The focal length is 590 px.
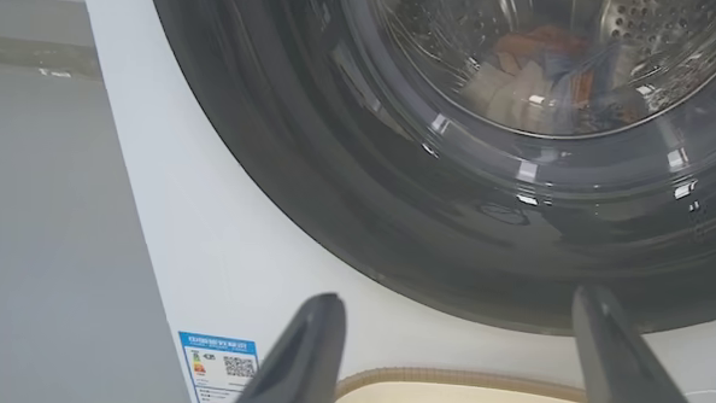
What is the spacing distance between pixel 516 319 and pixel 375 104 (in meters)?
0.172

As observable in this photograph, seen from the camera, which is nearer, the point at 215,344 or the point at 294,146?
the point at 294,146

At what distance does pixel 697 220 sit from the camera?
34.5 cm

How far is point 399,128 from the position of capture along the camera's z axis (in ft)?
1.272

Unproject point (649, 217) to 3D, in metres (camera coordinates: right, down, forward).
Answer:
(0.187, 0.011, 0.357)

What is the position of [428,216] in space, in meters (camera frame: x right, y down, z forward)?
(0.046, 0.010, 0.384)

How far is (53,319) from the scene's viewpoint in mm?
720

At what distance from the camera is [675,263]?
0.348 metres

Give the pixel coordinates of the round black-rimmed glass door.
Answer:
(248,82)

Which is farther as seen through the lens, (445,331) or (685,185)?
(445,331)

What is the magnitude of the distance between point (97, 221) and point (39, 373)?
249 millimetres

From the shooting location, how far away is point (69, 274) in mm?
782

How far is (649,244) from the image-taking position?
1.164ft

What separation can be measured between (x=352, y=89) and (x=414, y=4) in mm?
65

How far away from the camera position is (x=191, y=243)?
467 mm

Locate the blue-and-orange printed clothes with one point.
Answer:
(549, 76)

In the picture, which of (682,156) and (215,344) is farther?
(215,344)

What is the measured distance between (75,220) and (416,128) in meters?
0.628

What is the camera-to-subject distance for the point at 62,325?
2.329 feet
